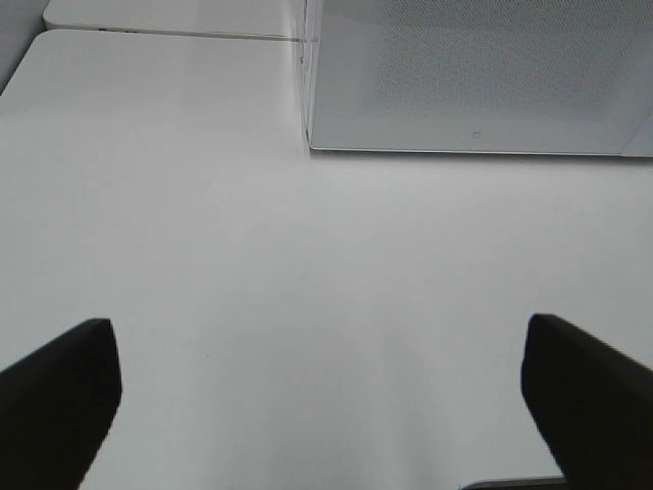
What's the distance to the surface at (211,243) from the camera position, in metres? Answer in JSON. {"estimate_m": 0.450}
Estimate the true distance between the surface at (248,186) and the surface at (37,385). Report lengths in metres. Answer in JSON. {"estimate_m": 0.416}
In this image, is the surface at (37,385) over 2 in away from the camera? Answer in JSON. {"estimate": true}
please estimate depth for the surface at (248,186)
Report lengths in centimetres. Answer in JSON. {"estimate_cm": 49.8}
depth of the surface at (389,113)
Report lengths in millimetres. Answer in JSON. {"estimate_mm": 478}
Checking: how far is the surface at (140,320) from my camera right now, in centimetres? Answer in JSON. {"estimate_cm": 39.6}
